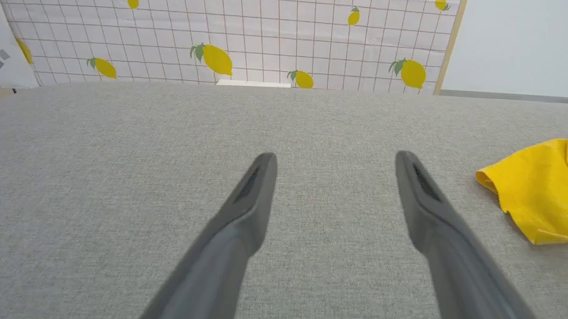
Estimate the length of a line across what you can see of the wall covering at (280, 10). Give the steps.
True size ≈ 125.2 cm
Endpoints: (4, 10), (456, 10)
Size in pixels = 456 - 4 = 452 px
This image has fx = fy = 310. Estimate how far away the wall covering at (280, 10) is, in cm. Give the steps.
Depth = focal length * true size / size in pixels = 310 * 125.2 / 452 = 85.9 cm
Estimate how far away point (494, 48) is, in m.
1.09
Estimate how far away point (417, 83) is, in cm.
96.0
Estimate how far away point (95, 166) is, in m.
0.25
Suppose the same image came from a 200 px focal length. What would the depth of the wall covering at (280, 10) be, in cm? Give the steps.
Depth = focal length * true size / size in pixels = 200 * 125.2 / 452 = 55.4 cm
